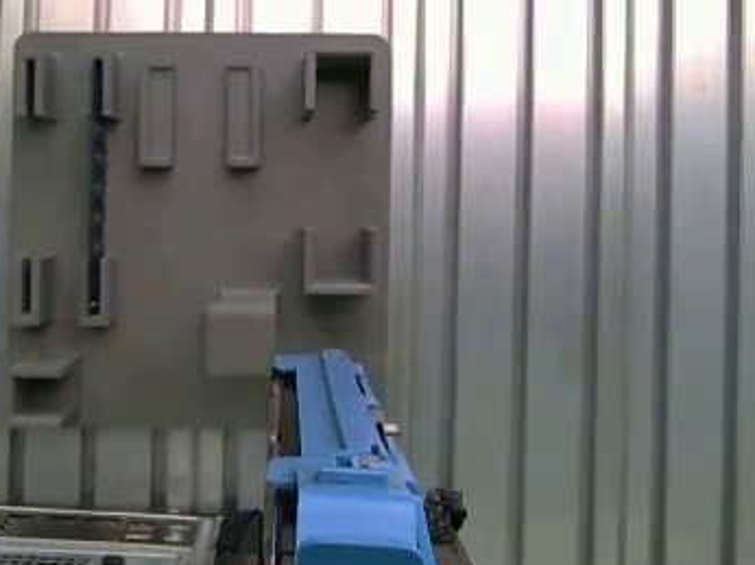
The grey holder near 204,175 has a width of 20.2 cm.
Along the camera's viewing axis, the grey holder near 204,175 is 46.7 cm out.
